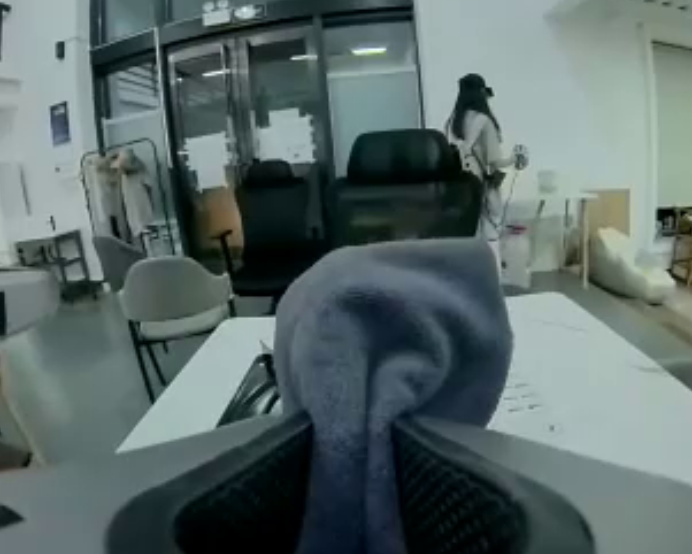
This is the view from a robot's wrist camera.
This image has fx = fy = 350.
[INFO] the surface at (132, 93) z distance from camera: 10.2 feet.
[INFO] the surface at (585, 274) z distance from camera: 7.8 feet.
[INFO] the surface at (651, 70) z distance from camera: 7.6 feet.
